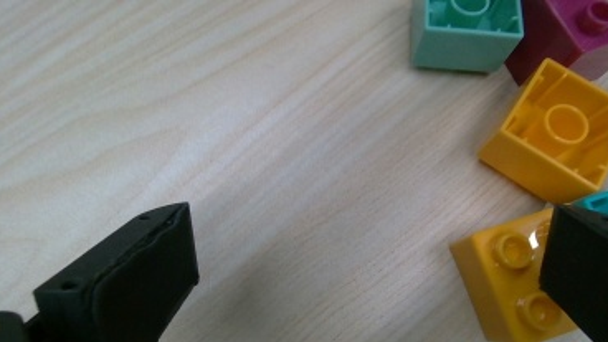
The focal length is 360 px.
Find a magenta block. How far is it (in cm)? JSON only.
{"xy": [575, 35], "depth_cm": 10.7}
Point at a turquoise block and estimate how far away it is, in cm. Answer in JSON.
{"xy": [465, 30], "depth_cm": 11.3}
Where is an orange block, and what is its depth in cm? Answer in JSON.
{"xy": [552, 149], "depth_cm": 10.9}
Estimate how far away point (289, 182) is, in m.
0.122
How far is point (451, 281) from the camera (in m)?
0.114
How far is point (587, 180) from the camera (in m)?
0.106
